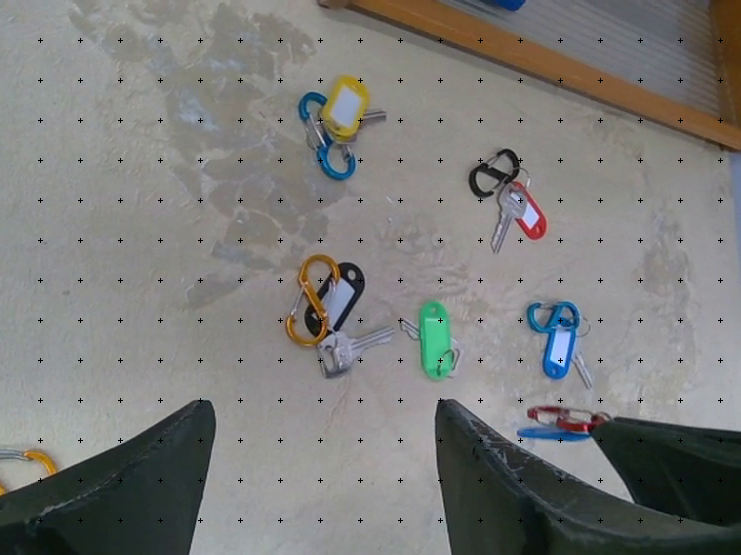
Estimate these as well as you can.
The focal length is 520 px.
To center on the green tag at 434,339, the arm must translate right.
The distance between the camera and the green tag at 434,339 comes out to 323 millimetres.
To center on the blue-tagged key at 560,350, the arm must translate right.
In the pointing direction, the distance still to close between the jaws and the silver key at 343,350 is 105 millimetres.
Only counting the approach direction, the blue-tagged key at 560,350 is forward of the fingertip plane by 161 millimetres.
